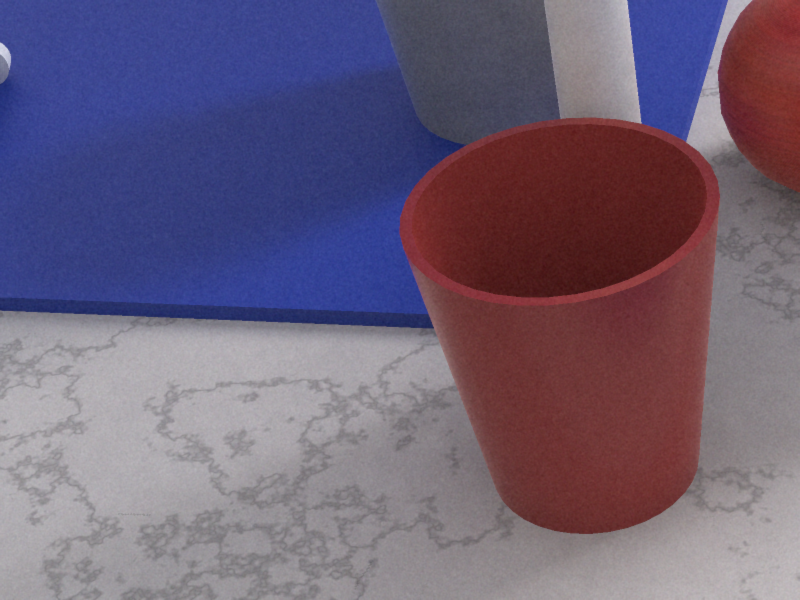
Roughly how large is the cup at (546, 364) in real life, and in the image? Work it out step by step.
Physical span ≈ 10.2 cm
Edge pixels: (534, 523), (567, 118)
Span in pixels = √((567 − 534)² + (523 − 118)²) = 406 px
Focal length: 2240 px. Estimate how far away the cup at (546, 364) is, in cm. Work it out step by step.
Depth = focal length × physical span ÷ span in pixels = 2240 × 10.2 ÷ 406 = 56.3 cm
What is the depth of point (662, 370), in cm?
52.8
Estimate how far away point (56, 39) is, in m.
0.80
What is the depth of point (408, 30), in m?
0.68
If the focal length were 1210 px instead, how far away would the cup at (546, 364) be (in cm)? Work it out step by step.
Depth = focal length × physical span ÷ span in pixels = 1210 × 10.2 ÷ 406 = 30.4 cm
